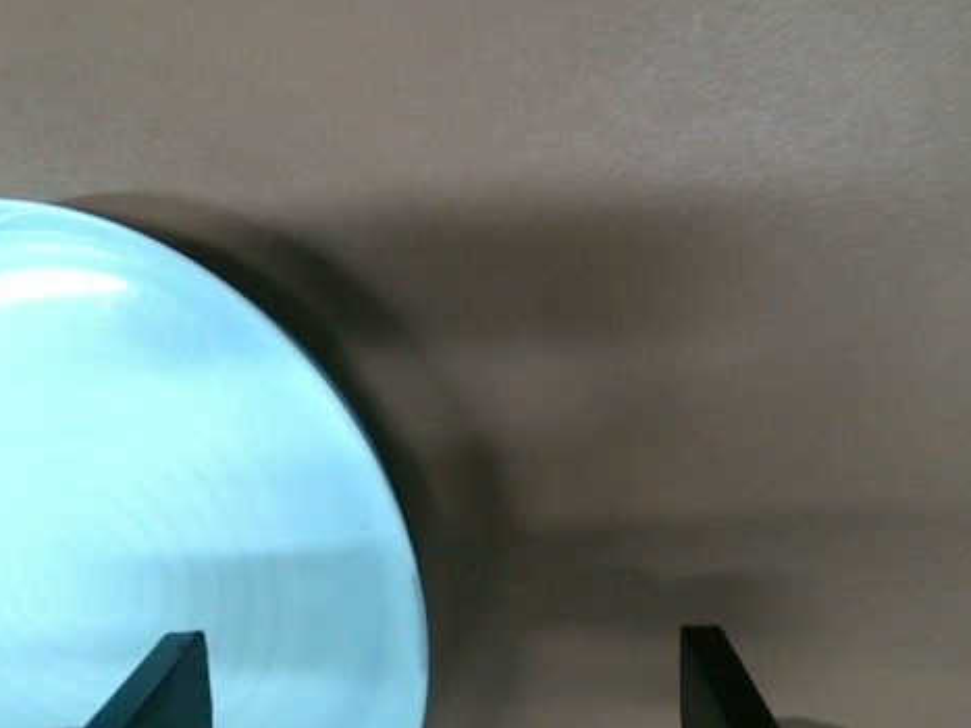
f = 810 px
If I want the jaws centered on the plate at 96,516 vertically in the wrist view, how far up or down do I go? Write numbers in words.
Fourteen millimetres up.

Is the plate at 96,516 right of the gripper or left of it?
Left.

Is the plate at 96,516 beyond where the jaws end up after a 90 millimetres advance along their pointing direction? True or false?
False.

